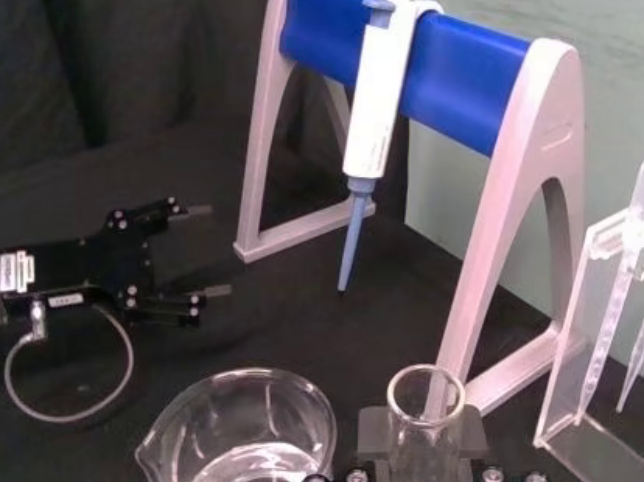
depth to the tube at column 422, row 445 (metres): 0.14
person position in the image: not in this picture
